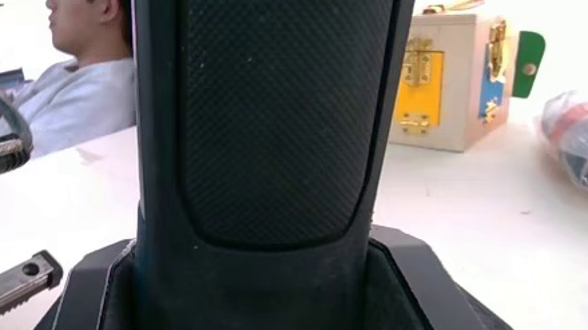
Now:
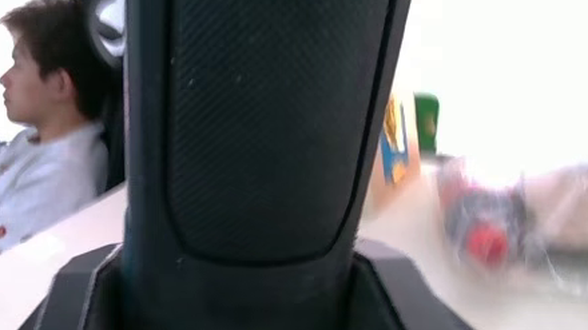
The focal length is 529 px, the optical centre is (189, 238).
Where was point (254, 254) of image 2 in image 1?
moved
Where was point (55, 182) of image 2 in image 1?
[93, 103]
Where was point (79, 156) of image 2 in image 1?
[120, 81]
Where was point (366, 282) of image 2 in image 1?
on the gripper
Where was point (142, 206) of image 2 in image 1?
on the gripper
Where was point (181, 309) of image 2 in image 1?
on the gripper
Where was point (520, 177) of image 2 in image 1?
out of view
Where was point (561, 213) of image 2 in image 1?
out of view
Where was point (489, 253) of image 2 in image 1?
out of view
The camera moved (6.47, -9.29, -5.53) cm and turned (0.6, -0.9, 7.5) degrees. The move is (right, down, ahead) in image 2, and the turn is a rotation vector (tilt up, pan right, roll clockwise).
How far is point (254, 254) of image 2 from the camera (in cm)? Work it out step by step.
In image 1: it moved, so can't triangulate
Estimated depth ≈ 6.9 cm
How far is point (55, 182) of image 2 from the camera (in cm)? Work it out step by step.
In image 1: (93, 103)
Lens distortion: small
Corrected for the turn = (93, 103) rotated by (-0.6, 0.9, -7.5) degrees = (85, 122)
Disparity in y = 122 - 182 = -60 px
Pixels from centre = 122 - 238 = -116 px
Depth = (focal length * move down - pixels from centre * move ahead) / disparity = (529 * (-9.29) - (-116) * (-5.53)) / (-60) = (-4914.41 - 641.48) / (-60) = -5555.89 / (-60) = 92.6 cm
